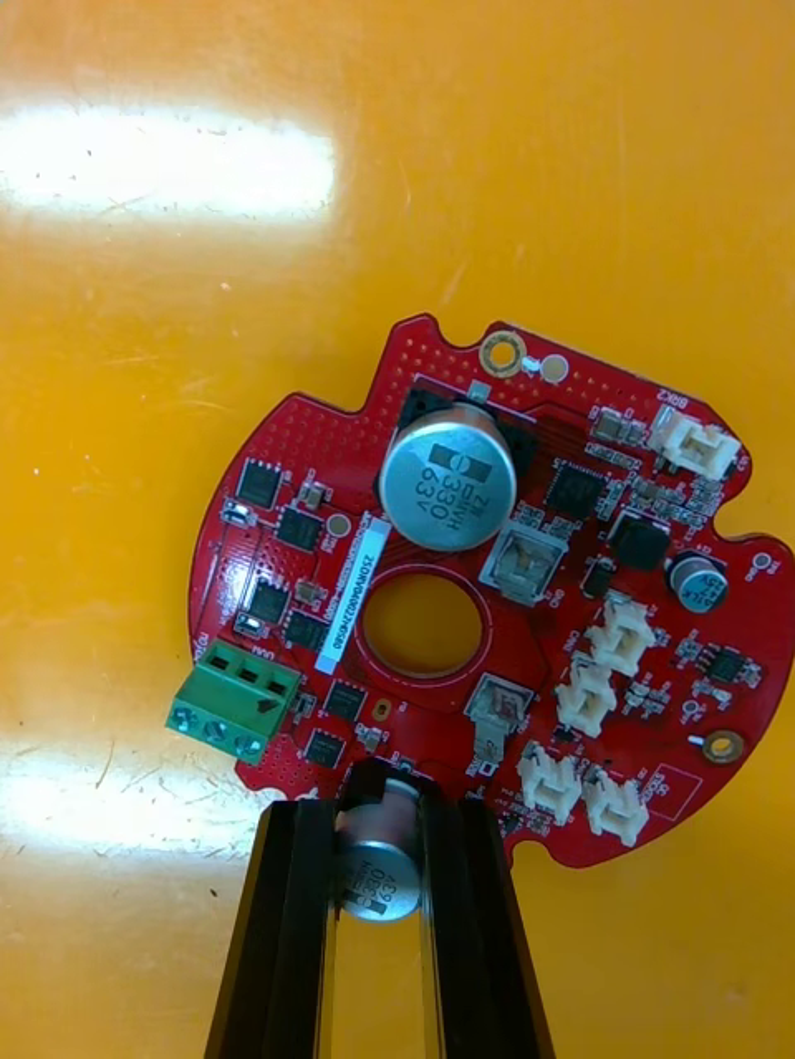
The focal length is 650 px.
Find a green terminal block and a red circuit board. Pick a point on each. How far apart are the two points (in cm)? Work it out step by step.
Green terminal block: pixel (239, 704), depth ≈ 9.9 cm
Red circuit board: pixel (655, 733), depth ≈ 10.5 cm
Gap in the image plane ≈ 6.7 cm
Depth gap = 10.5 - 9.9 = 0.6 cm
Total distance = √(gap in the image plane² + depth gap²) = √(6.7² + 0.6²) = 6.7 cm
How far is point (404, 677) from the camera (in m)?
0.107
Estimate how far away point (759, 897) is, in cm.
12.2
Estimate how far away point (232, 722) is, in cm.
9.7
